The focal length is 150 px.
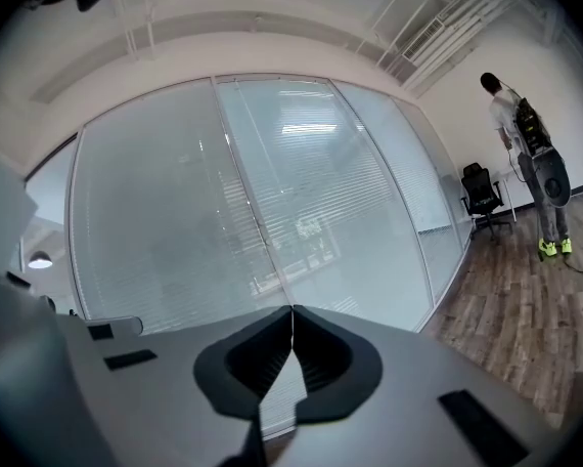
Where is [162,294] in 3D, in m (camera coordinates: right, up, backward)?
(-0.603, -0.285, -0.567)

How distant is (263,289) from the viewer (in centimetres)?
70.7

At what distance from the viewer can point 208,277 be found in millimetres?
648

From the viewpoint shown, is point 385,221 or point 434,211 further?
point 434,211

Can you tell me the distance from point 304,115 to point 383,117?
41.52 inches

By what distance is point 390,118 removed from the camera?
1367 mm

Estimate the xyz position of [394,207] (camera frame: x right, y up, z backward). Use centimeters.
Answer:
(79.6, 20.2, -106.1)

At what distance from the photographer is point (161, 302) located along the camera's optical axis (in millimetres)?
559

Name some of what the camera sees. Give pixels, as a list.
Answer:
- person (505,112)

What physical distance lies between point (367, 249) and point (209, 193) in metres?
0.97

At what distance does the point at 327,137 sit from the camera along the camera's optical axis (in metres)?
0.99

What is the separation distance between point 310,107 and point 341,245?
1088 millimetres

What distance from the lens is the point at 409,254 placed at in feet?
3.39

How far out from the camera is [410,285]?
0.99 m

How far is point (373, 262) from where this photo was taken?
0.91 metres

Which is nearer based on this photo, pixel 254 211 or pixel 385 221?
pixel 254 211

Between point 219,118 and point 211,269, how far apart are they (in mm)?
906

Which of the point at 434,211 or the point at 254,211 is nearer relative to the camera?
the point at 254,211
